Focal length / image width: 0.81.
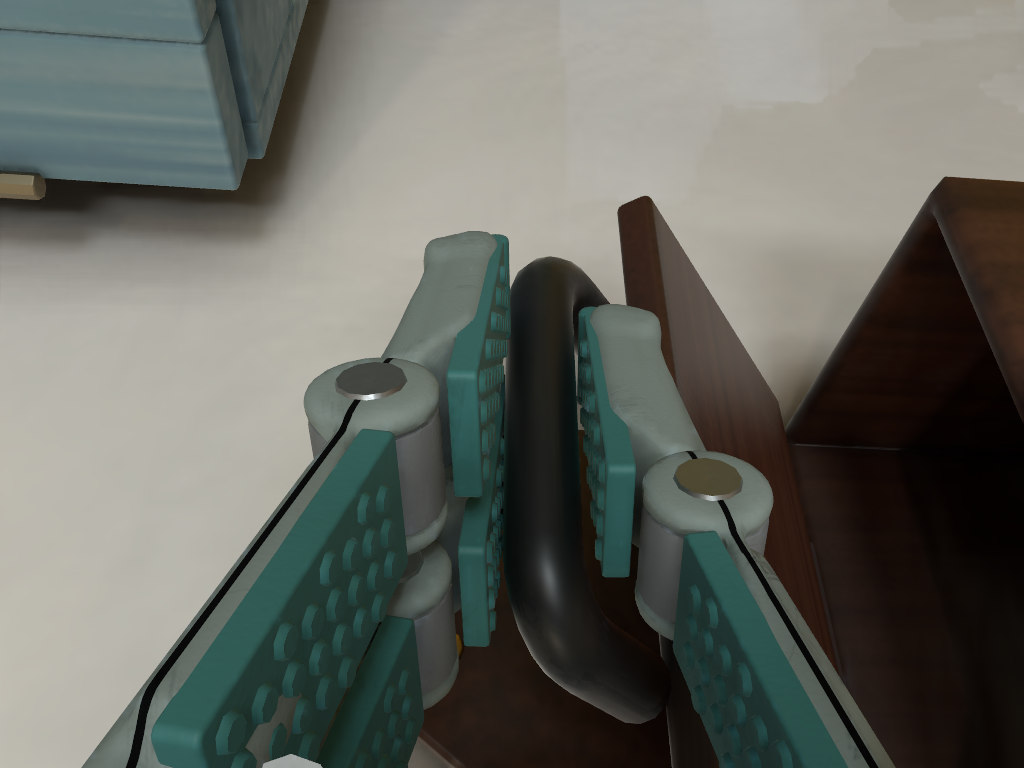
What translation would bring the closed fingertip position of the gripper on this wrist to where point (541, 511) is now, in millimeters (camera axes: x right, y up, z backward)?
(-1, -15, 13)

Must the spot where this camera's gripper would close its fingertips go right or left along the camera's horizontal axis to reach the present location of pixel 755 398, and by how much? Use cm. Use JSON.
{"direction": "right", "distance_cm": 6.2}

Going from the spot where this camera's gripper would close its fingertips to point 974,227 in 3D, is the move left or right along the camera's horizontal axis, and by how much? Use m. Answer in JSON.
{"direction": "right", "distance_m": 0.094}

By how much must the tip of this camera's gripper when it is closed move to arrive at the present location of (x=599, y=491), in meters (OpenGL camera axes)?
(0.006, -0.011, 0.026)

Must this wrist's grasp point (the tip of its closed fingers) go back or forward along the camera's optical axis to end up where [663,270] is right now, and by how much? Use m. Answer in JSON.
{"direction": "forward", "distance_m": 0.053}

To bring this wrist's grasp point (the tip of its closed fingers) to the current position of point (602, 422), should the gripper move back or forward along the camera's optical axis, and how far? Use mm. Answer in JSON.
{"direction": "back", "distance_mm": 22}

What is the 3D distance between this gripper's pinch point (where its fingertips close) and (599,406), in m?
0.020

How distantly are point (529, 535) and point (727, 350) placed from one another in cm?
11.8

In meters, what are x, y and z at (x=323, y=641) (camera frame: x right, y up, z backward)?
(-0.016, -0.022, -0.071)

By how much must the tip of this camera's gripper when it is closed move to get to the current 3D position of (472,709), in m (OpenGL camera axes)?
(-0.015, -0.082, -0.086)

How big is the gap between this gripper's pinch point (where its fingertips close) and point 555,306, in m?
0.020

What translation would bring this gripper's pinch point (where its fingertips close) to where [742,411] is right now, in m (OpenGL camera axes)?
(0.053, -0.004, -0.079)

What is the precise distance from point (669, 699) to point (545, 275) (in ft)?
0.240

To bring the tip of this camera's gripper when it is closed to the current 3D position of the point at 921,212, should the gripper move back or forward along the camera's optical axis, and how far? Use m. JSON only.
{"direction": "forward", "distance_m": 0.062}

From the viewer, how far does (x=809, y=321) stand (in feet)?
1.061

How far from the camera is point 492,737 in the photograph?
0.215 meters

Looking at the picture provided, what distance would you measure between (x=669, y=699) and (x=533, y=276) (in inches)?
2.90

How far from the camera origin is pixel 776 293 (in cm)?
33.1

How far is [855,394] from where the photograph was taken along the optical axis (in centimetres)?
24.5

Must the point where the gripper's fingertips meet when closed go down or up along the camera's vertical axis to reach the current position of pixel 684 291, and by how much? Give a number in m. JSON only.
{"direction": "up", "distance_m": 0.025}
